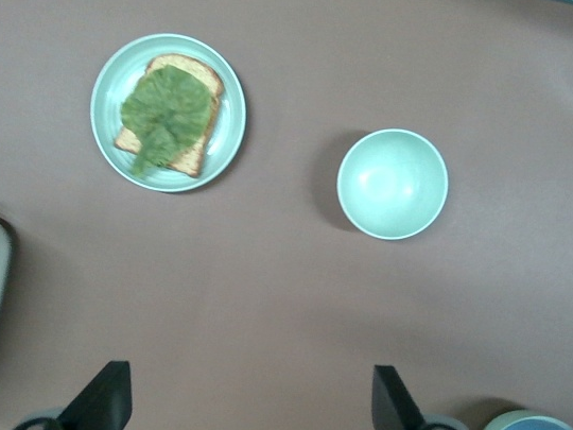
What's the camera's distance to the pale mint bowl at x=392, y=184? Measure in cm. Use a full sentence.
In this image, the depth of the pale mint bowl at x=392, y=184 is roughly 55cm.

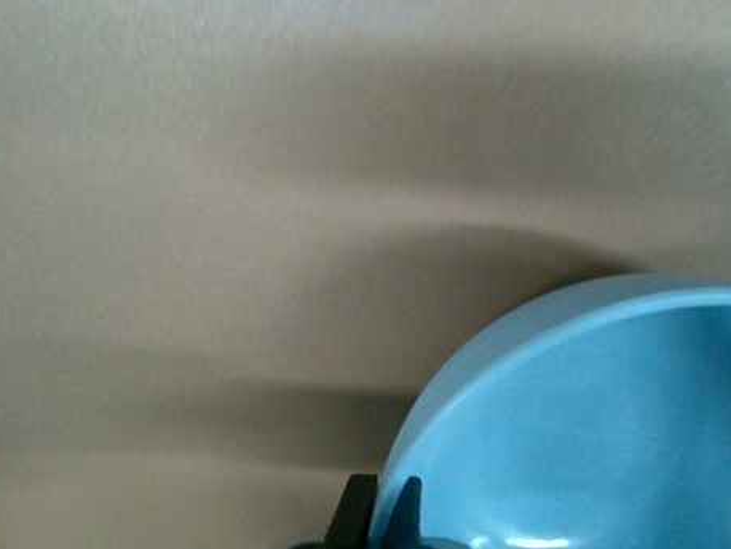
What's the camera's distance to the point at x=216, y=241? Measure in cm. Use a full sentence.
In this image, the depth of the point at x=216, y=241 is roughly 17cm.

